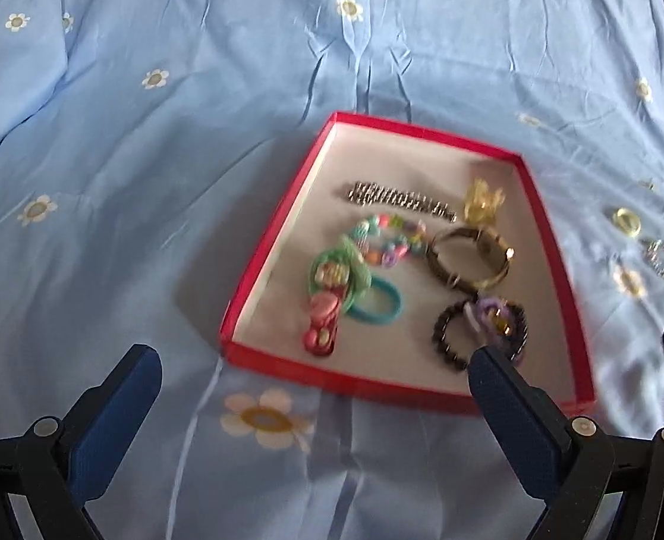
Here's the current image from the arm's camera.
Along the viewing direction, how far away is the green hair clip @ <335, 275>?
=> 0.217 m.
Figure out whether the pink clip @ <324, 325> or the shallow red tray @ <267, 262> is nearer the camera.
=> The pink clip.
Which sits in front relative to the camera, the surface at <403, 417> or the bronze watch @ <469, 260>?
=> The surface at <403, 417>.
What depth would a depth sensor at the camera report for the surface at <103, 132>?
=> 0.383 m.
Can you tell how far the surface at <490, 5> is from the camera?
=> 0.464 m.
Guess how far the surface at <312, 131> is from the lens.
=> 0.406 m.
